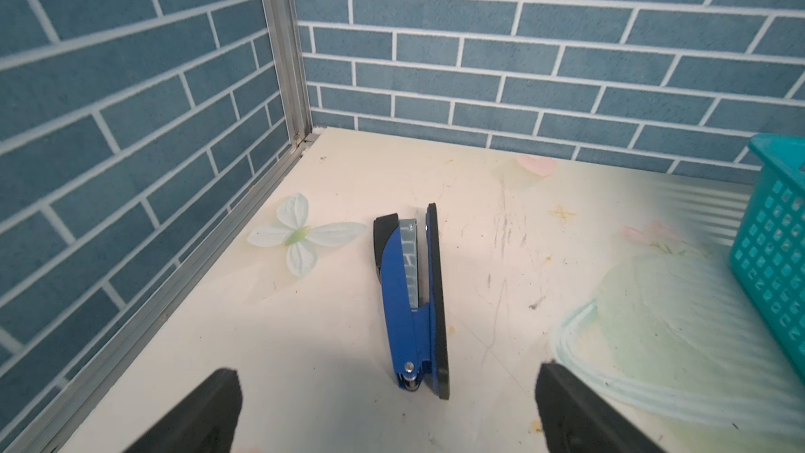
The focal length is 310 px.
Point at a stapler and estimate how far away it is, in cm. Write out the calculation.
Pixel: (414, 317)
Opposite edges: (404, 219), (417, 388)
Size in pixels = sqrt((417 - 404)^2 + (388 - 219)^2) = 169 px
Physical size: about 13.3 cm
Distance from the camera = focal length * physical size / size in pixels = 310 * 13.3 / 169 = 24.4 cm
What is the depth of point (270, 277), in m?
0.285
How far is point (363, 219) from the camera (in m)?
0.342
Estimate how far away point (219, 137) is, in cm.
38.7
